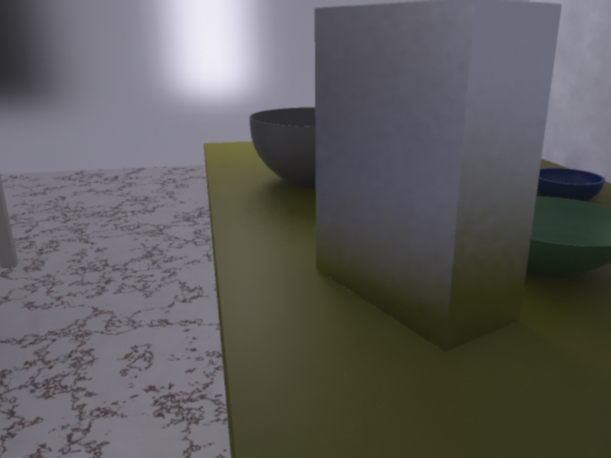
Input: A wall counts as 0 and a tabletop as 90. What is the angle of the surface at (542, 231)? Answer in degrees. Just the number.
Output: 48
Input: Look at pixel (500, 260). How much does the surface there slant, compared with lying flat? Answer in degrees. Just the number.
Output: 90
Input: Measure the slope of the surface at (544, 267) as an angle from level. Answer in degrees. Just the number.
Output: 40
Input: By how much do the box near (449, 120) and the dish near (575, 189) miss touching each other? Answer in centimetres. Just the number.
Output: 28.1
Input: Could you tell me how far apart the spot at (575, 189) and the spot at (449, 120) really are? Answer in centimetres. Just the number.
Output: 41.6
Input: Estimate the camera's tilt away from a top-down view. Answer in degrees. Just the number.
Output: 70
